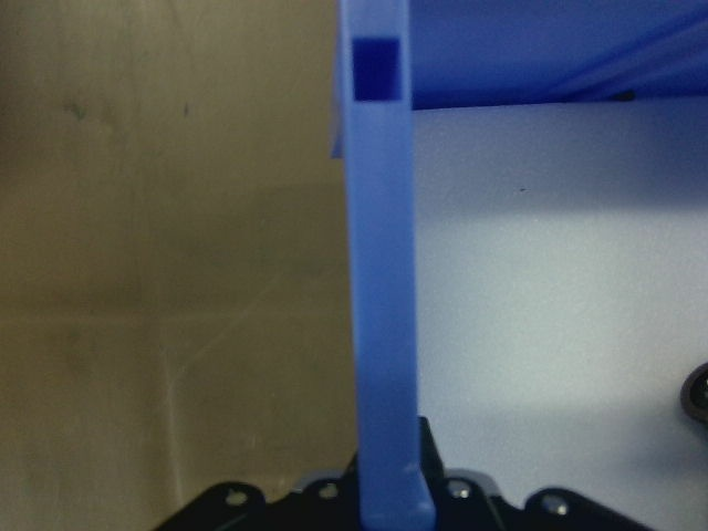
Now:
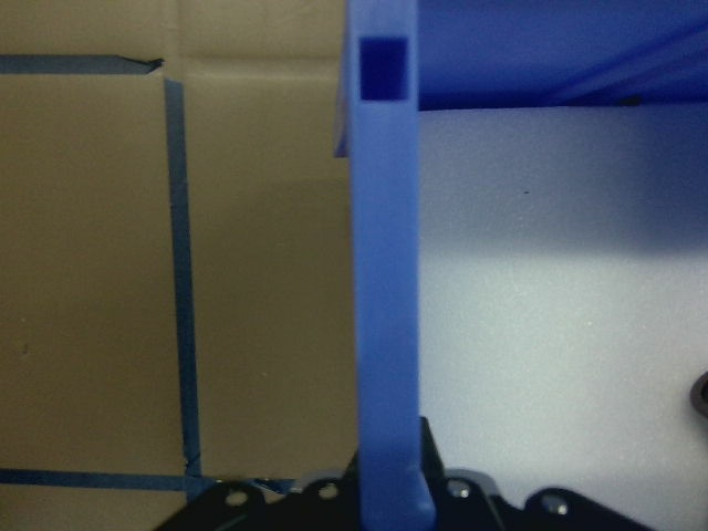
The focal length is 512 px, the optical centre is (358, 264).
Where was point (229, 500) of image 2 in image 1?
on the gripper
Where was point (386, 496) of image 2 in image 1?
moved
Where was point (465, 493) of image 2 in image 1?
on the gripper
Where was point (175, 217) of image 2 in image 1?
out of view
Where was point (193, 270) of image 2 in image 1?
out of view
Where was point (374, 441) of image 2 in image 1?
moved
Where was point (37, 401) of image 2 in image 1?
out of view
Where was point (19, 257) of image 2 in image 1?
out of view
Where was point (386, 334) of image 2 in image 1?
moved
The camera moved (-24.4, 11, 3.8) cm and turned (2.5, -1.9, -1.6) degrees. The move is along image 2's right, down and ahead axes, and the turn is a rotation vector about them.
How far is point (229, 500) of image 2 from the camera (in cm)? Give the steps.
In image 1: it moves with the camera, so can't triangulate
Estimated depth ≈ 11.1 cm
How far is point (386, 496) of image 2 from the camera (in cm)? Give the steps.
In image 1: it moved, so can't triangulate
Estimated depth ≈ 10.0 cm
